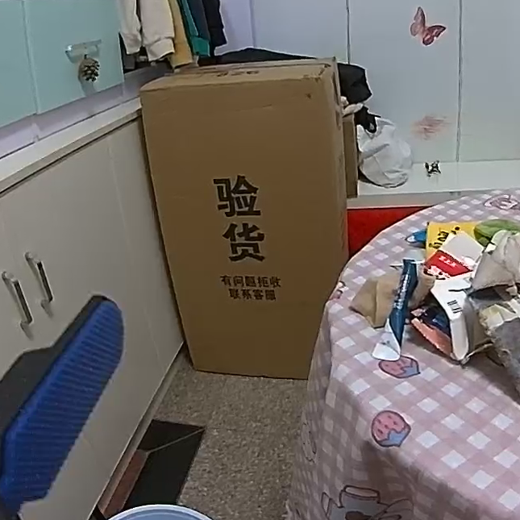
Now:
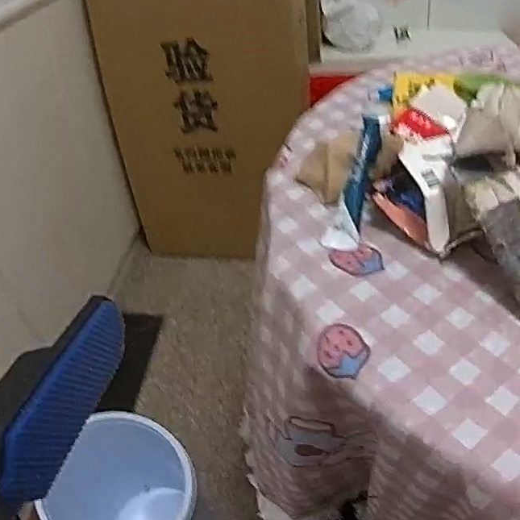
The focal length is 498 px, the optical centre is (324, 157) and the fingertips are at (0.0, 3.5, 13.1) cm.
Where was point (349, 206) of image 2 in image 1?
[393, 328]
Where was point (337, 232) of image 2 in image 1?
[384, 347]
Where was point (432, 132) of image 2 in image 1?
[457, 270]
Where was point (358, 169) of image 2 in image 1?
[400, 300]
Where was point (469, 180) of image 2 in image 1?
[482, 307]
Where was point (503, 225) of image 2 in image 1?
[507, 338]
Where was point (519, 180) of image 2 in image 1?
out of view
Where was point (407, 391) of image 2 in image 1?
[437, 453]
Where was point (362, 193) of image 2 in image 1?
[403, 318]
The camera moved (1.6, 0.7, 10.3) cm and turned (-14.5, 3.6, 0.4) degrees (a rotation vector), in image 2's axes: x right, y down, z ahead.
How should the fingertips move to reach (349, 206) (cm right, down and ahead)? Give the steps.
Match in image 1: (393, 328)
Lens distortion: too large to triangulate
Depth ≈ 30.2 cm
Right of the camera = (x - centre x) × depth / focal length = (349 - 324) × 30.2 / 498 = 1.5 cm
Down from the camera = (y - centre y) × depth / focal length = (206 - 157) × 30.2 / 498 = 3.0 cm
From the fingertips = (right, down, depth) - fingertips = (1.5, 3.0, 30.2) - (0.0, 3.5, 13.1) = (1.5, -0.5, 17.1) cm
Between the fingers? no
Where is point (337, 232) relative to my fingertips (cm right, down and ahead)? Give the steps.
Match in image 1: (384, 347)
Lens distortion: too large to triangulate
Depth ≈ 30.3 cm
Right of the camera = (x - centre x) × depth / focal length = (337 - 324) × 30.3 / 498 = 0.8 cm
Down from the camera = (y - centre y) × depth / focal length = (232 - 157) × 30.3 / 498 = 4.6 cm
From the fingertips = (right, down, depth) - fingertips = (0.8, 4.6, 30.3) - (0.0, 3.5, 13.1) = (0.8, 1.1, 17.2) cm
Between the fingers? no
